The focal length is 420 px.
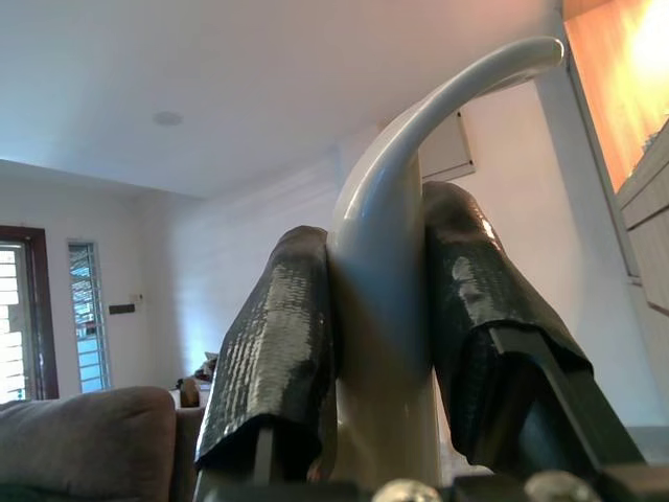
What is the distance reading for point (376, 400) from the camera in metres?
0.079

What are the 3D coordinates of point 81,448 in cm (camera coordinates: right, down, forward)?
(-50.9, 40.8, 84.9)

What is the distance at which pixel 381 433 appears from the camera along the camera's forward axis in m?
0.080

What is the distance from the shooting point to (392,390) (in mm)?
78

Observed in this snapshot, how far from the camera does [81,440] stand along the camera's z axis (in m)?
0.853

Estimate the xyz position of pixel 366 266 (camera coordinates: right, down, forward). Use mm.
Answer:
(6, 4, 75)

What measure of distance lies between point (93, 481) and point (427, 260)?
3.279ft

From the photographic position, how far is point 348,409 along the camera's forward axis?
0.263ft

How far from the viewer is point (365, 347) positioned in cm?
7.7

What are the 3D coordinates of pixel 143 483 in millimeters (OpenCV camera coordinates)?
(-372, 466, 825)

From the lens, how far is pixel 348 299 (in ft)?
0.252

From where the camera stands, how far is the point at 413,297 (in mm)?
75

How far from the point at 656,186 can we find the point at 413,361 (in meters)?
1.193

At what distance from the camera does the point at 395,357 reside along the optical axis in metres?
0.077

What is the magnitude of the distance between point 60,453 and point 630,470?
1.072 metres
